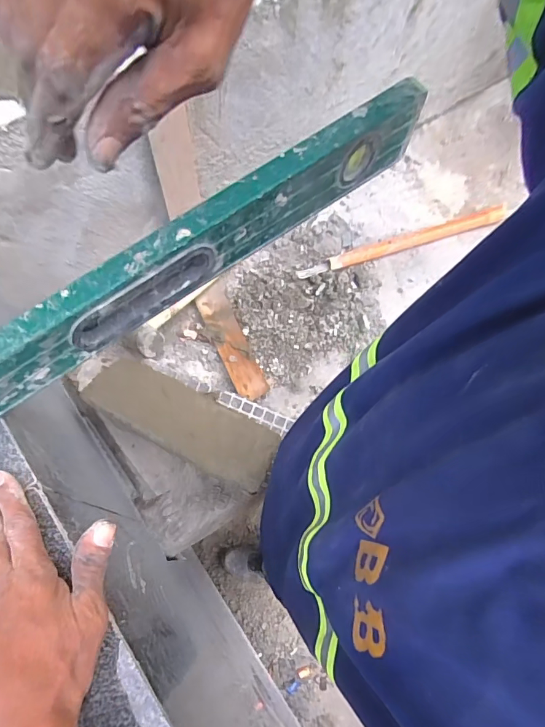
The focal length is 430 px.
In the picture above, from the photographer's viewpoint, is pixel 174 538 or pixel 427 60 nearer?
pixel 174 538

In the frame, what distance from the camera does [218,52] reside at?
9.01 inches

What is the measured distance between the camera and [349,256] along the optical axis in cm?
94.0

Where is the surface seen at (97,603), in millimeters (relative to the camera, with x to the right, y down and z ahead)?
(-115, 159, 242)

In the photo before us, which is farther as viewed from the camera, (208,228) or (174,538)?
(174,538)

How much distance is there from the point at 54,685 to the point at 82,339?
235mm

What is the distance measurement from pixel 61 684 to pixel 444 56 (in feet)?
3.797

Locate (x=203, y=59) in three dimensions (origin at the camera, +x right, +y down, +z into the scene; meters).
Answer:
(-0.034, -0.125, 0.226)

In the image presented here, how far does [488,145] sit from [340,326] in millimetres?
588

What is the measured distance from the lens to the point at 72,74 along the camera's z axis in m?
0.200

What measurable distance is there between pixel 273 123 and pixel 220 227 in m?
0.536

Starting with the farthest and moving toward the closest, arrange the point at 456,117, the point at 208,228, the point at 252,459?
the point at 456,117
the point at 252,459
the point at 208,228

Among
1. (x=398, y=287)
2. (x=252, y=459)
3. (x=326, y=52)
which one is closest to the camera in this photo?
(x=252, y=459)

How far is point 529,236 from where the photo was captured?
25.5 cm

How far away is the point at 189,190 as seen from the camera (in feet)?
2.606

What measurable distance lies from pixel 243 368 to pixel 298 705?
1.099 m

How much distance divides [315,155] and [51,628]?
380 millimetres

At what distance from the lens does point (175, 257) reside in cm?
33.4

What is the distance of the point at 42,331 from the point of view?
29.6 cm

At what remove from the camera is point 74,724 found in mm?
193

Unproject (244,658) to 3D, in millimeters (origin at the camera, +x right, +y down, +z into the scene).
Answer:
(-89, 943, 1170)

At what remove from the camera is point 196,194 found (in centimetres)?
80.6

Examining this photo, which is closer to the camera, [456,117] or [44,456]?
[44,456]
